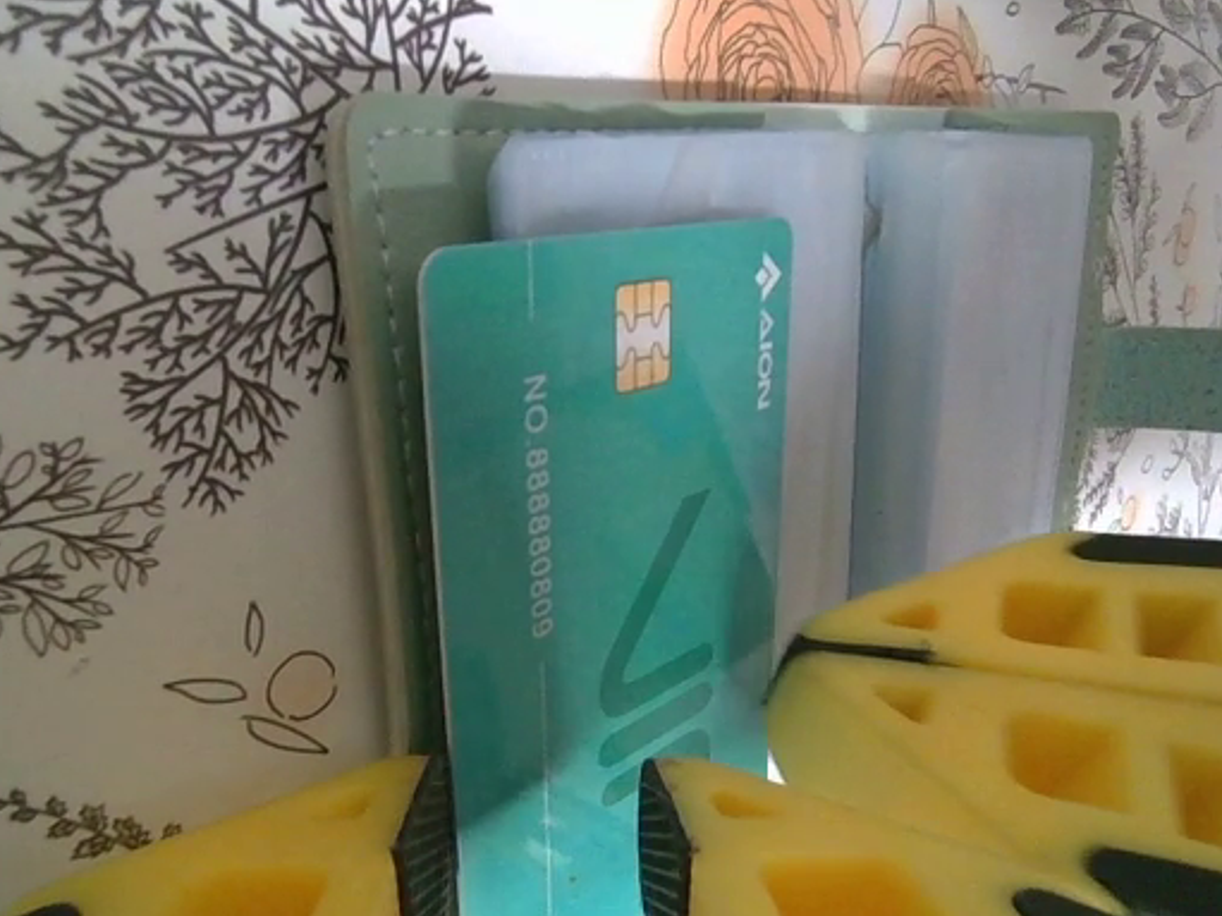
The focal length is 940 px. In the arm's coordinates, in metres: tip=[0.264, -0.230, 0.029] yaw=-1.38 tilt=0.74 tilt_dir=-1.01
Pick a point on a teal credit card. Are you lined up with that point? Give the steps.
Teal credit card: at (601, 367)
Going straight down, the gripper lands at: (505, 774)
Gap right in the picture ≈ 0.011 m
Gap up in the picture ≈ 0.043 m
Picture right, in the arm's axes = (cos(yaw), sin(yaw)) = (cos(-1.38), sin(-1.38)) = (0.190, -0.982)
Picture up, in the arm's axes = (-sin(yaw), cos(yaw)) = (0.982, 0.190)
Move = gap right * picture right + gap up * picture up = 0.011 * (0.190, -0.982) + 0.043 * (0.982, 0.190) = (0.044, -0.003) m
Goal = tip + move = (0.264, -0.230) + (0.044, -0.003) = (0.308, -0.233) m
Distance to move = sqrt(0.044^2 + (-0.003)^2) = 0.044 m
Lined up (within 0.02 m)? 0.044 >= 0.02, so no
